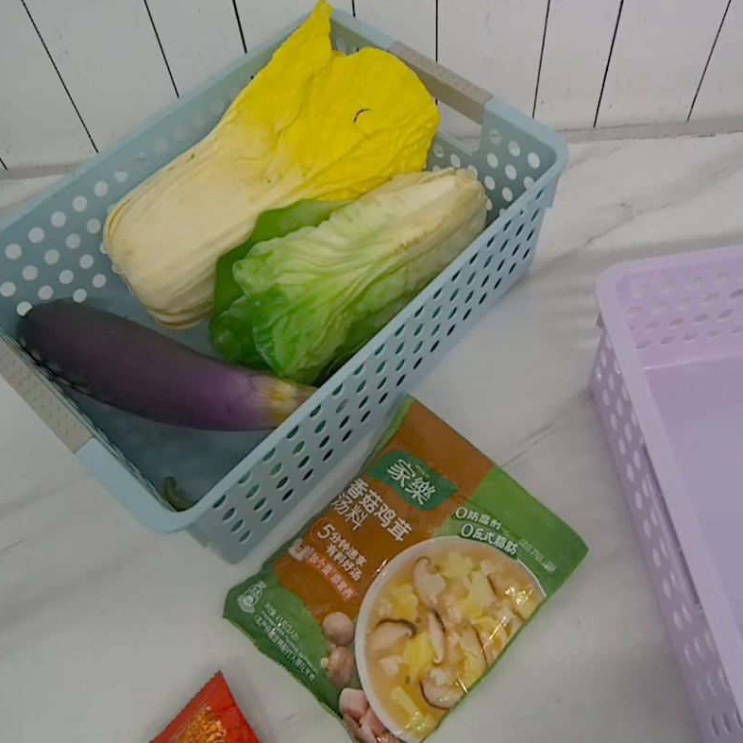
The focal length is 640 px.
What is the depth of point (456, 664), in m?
0.308
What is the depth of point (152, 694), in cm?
31.4
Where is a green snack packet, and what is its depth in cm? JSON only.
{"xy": [396, 598], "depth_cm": 32.2}
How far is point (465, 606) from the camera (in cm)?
31.9
